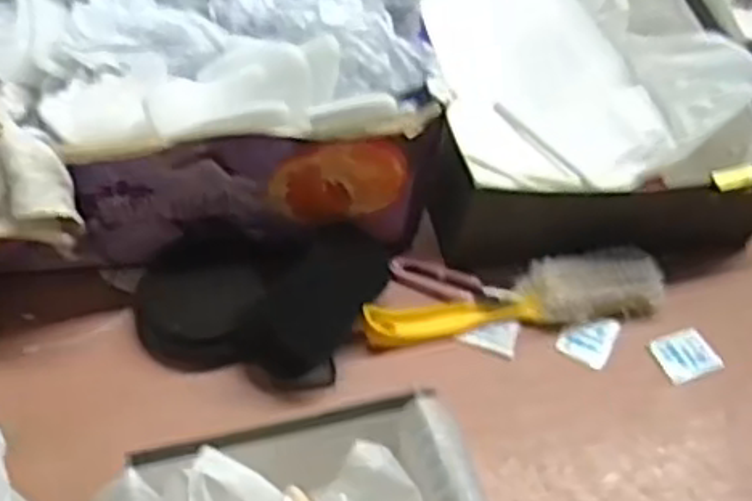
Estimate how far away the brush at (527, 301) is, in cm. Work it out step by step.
Opposite edges: (361, 316), (663, 278)
True size across the line of sight: about 22.8 cm
Size in the image = sqrt((663 - 361)^2 + (316 - 278)^2) = 304 px
Focal length: about 930 px
Distance from the camera = focal length * true size / size in the image = 930 * 22.8 / 304 = 69.8 cm
